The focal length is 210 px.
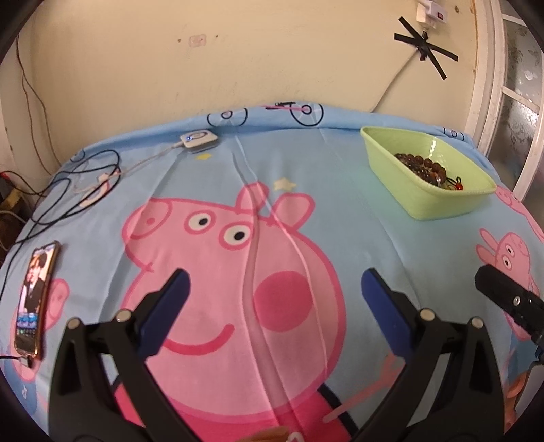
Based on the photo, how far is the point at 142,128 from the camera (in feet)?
1.255

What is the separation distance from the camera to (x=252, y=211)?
20.9 centimetres

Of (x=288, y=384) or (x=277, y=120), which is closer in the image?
(x=288, y=384)

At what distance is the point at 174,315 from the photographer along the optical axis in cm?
8.5

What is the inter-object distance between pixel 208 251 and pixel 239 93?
0.339m

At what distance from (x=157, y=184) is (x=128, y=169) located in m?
0.118

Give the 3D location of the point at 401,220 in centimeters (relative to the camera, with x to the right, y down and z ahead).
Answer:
(13.5, 0.5, 19.3)

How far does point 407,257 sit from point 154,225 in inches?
9.86

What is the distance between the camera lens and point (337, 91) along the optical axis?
14.68 inches

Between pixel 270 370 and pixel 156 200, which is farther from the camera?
pixel 156 200

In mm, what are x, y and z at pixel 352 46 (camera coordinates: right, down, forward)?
(159, -347, 301)

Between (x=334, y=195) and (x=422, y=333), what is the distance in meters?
0.183

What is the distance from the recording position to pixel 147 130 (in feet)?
1.208

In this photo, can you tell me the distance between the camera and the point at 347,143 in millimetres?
335

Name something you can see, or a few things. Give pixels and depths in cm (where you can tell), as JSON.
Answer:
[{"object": "green bin", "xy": [438, 200], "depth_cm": 15.5}, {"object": "phone", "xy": [34, 301]}, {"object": "wall", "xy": [237, 51], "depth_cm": 30.7}, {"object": "blue sheet", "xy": [357, 218], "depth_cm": 19.8}]

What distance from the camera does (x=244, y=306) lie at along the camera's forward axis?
0.136 meters

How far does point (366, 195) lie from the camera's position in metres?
0.225

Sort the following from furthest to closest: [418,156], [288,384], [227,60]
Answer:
[227,60], [418,156], [288,384]
